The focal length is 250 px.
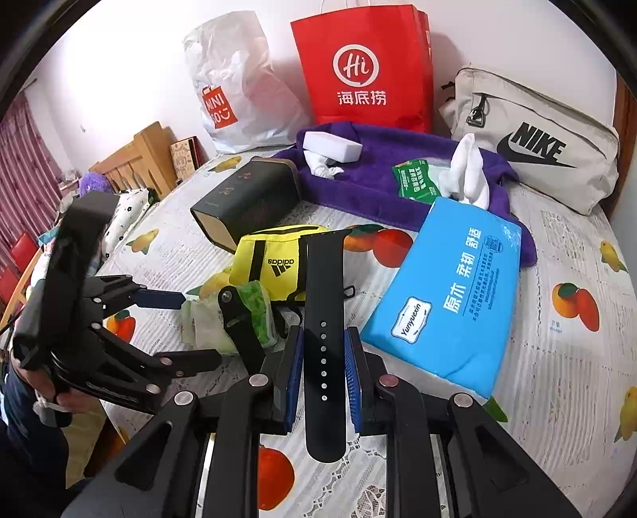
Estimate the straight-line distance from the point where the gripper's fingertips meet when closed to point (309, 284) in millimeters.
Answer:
31

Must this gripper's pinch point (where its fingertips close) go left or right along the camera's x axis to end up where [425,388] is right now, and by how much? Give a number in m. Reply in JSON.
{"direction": "right", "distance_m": 0.059}

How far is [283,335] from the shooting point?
0.201m

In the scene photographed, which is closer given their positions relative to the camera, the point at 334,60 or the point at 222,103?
the point at 334,60

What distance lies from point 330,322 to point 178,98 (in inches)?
38.21

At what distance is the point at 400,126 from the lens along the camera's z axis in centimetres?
36.8

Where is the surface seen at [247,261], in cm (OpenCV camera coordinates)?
(-7.5, -0.9, 23.2)

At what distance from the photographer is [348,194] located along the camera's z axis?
0.273m

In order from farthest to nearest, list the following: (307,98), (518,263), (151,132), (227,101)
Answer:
(151,132) > (307,98) > (227,101) > (518,263)

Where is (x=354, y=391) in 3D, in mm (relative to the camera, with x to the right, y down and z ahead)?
(11, 42, 78)

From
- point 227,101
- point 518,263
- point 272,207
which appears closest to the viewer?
point 518,263

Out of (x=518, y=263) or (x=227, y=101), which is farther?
(x=227, y=101)

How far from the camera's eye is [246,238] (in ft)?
0.795

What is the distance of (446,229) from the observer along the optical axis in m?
0.171

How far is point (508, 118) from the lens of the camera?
24.0 cm

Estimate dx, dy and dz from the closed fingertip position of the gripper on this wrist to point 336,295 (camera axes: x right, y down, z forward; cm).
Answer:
(0.6, -2.3, 0.1)

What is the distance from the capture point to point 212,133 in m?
0.473

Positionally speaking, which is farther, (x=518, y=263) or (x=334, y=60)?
(x=334, y=60)

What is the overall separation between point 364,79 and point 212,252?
37.7cm

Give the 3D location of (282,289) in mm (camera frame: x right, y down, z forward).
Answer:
(-37, 17, 221)

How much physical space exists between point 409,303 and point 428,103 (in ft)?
1.318

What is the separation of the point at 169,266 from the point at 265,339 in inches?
8.43

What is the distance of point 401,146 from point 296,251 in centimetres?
29.5

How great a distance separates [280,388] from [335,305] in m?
0.062

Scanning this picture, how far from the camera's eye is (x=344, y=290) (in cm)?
22.3

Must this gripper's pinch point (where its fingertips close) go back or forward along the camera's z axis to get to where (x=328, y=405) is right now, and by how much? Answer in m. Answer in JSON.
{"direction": "back", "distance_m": 0.025}

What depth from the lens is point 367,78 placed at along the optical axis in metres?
0.322
